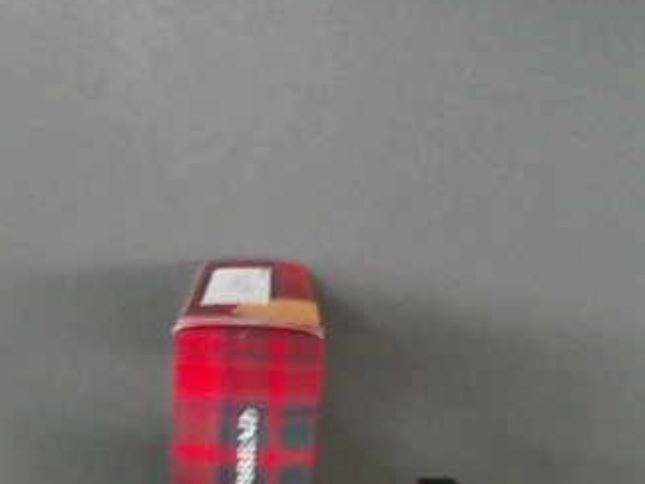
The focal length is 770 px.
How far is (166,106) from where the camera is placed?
0.29 meters

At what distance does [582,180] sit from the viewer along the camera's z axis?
31.5 centimetres

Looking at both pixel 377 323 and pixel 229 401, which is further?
pixel 377 323

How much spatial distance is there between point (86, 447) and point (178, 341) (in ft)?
0.43

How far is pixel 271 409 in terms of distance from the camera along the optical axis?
21.0cm

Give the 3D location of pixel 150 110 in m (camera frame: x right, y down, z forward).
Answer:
(-0.067, -0.051, 0.294)

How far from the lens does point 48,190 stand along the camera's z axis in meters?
0.29

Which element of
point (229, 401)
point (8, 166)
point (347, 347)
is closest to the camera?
point (229, 401)

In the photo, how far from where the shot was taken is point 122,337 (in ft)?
1.00

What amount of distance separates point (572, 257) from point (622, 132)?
0.05 meters

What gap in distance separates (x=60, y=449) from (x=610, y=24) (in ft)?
0.90

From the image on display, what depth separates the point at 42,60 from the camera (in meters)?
0.29

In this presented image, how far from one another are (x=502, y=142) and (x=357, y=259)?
0.07m

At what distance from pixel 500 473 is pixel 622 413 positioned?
0.06 metres

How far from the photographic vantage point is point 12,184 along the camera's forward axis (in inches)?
11.53

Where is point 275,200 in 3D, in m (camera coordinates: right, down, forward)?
(-0.019, -0.016, 0.304)

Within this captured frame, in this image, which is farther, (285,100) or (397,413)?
(397,413)

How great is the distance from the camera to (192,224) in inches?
11.90

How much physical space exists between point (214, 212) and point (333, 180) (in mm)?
49

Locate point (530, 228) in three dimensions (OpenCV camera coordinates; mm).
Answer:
(81, -6, 316)

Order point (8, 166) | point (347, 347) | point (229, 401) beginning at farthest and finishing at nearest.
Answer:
point (347, 347)
point (8, 166)
point (229, 401)

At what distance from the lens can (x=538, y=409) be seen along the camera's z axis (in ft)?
1.07

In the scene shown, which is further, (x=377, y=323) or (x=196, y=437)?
(x=377, y=323)
